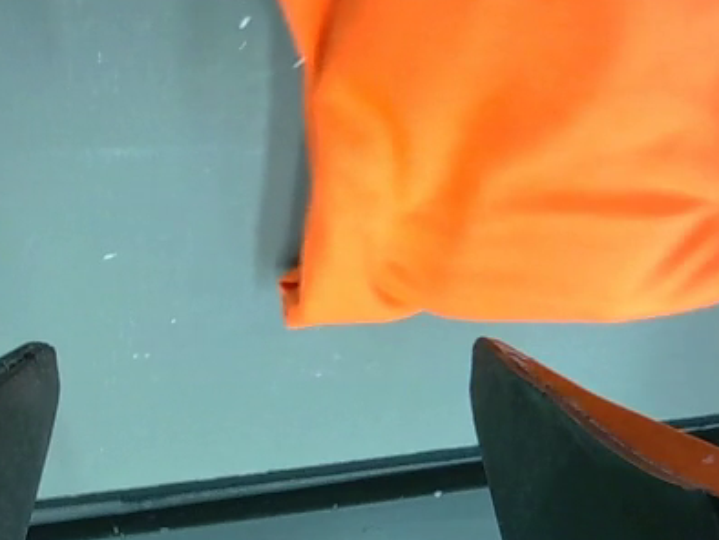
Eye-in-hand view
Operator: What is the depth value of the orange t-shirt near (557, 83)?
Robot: It's roughly 0.192 meters from the lens.
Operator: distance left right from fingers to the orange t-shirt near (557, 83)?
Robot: Just about 0.080 meters to the right.
